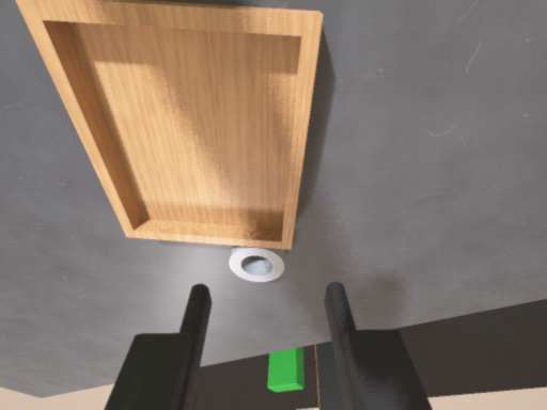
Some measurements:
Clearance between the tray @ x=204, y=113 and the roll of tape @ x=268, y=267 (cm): 0.8 cm
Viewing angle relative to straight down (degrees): 40°
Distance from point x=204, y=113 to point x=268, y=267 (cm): 16.4 cm
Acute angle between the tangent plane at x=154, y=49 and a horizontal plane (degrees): 0°
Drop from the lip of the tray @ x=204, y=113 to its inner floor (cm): 1.6 cm
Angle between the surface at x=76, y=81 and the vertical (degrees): 0°
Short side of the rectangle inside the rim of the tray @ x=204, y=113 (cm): 12.9 cm
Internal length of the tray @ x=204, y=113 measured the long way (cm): 15.0 cm
